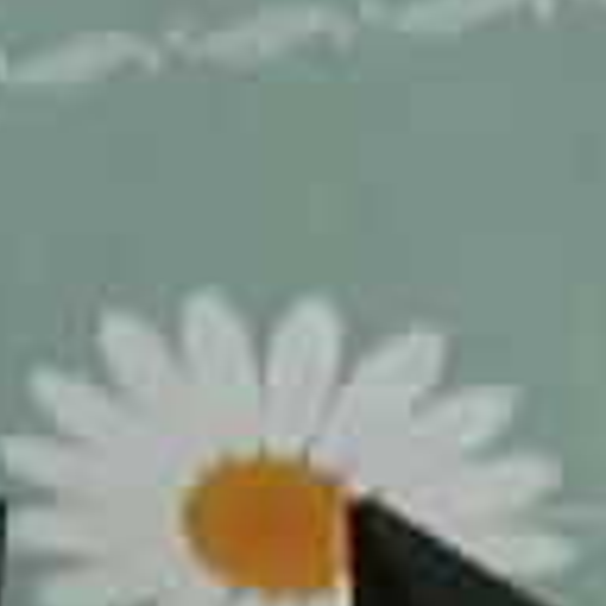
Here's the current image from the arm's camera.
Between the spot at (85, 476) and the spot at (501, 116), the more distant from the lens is the spot at (85, 476).
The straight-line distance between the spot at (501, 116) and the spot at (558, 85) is 0.011 meters.
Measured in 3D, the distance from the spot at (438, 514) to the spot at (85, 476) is 0.076 meters.
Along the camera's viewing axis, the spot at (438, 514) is 0.309 meters out.
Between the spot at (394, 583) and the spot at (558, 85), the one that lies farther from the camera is the spot at (558, 85).
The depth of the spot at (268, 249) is 0.284 meters.
